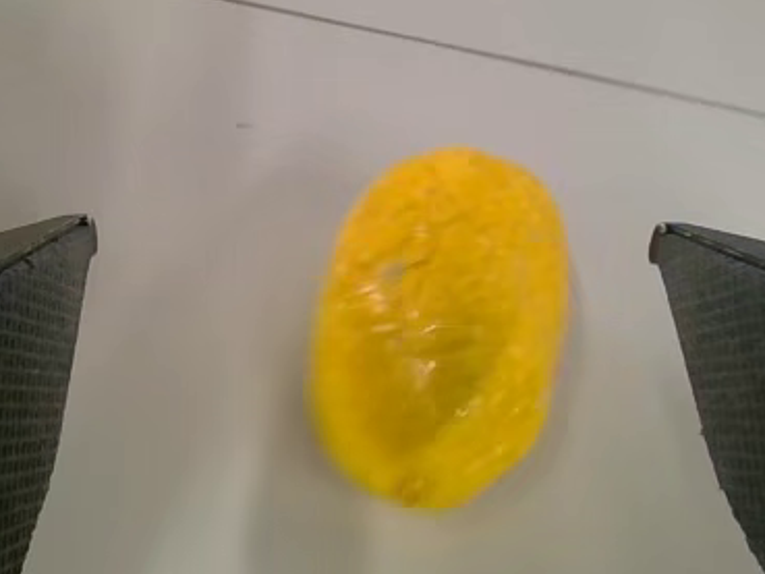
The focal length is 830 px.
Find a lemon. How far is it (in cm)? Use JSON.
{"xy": [444, 324], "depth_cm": 13.9}
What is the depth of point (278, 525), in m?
0.14
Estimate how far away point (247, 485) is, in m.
0.15
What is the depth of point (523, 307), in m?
0.14
